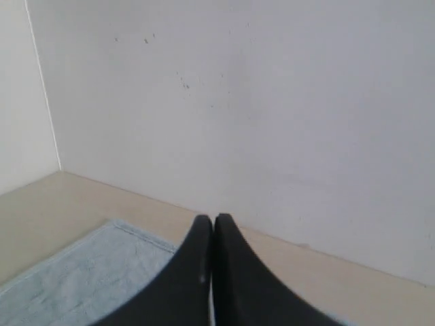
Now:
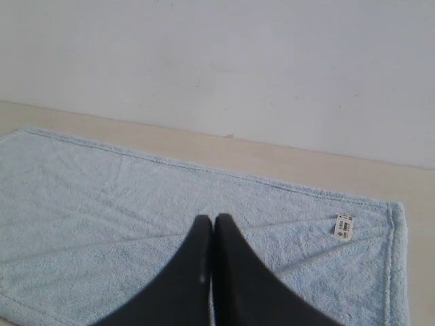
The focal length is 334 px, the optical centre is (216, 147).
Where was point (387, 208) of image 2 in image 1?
out of view
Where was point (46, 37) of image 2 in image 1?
[136, 134]
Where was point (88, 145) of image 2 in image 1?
[166, 250]
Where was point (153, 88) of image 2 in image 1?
[229, 188]
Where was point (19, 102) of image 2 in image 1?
[108, 182]
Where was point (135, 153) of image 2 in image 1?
hidden
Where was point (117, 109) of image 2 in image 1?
[194, 201]
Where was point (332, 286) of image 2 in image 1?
out of view
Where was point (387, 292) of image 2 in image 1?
out of view
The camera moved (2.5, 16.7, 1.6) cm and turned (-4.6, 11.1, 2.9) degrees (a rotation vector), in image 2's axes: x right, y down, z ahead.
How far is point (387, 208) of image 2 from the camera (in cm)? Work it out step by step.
Same point in image 1: out of view, so can't triangulate
Depth by eye ≈ 48.8 cm
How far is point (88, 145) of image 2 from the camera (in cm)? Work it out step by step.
Same point in image 1: (166, 250)
Lens distortion: small
Corrected for the turn = (166, 250) rotated by (4.6, -11.1, -2.9) degrees = (104, 229)
Parallax in y = 229 − 145 = 84 px
Pixels from centre = 229 − 147 = 82 px
Depth = (focal length × move down − pixels from centre × move ahead) ÷ parallax = (334 × 16.7 − 82 × 1.6) ÷ 84 = (5577.8 − 131.2) ÷ 84 = 5446.6 ÷ 84 = 64.8 cm
